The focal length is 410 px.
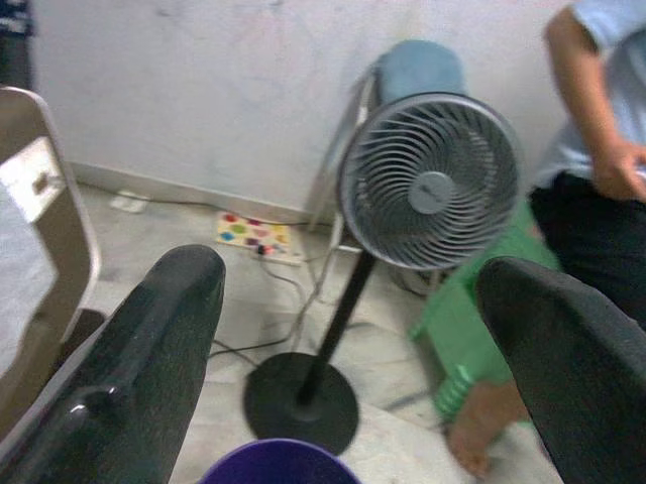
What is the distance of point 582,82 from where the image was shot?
0.80m

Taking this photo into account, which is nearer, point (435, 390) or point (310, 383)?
point (310, 383)

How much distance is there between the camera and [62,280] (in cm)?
39.0

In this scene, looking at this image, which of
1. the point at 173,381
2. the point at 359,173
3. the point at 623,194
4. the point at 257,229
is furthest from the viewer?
the point at 257,229

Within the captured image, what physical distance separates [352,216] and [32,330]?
402 millimetres

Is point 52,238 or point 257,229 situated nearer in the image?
point 52,238

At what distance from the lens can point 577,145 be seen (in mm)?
886

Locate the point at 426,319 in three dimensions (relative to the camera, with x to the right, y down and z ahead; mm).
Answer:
(310, 241, 1291)

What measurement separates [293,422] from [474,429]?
0.44 metres

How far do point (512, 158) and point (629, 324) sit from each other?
21.72 inches

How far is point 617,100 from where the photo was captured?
846 mm

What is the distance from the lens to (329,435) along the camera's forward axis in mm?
958

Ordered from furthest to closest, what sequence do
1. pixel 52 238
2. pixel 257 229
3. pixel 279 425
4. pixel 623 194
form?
pixel 257 229, pixel 279 425, pixel 623 194, pixel 52 238

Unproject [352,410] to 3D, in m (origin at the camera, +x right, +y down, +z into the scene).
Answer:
(0.064, 0.423, 1.032)

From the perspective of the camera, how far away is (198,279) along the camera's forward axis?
3.19 inches

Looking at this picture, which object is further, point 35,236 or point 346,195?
point 346,195

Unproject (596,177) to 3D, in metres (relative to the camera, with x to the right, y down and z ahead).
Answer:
(0.521, -0.125, 0.799)

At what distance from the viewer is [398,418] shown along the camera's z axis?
1.09 metres

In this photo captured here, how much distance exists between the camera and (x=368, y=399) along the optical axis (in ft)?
3.62

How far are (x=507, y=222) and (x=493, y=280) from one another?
545 millimetres

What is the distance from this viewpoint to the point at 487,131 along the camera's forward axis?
55.4cm

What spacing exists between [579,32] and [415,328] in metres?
0.89

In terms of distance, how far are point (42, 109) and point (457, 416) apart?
1.07 m
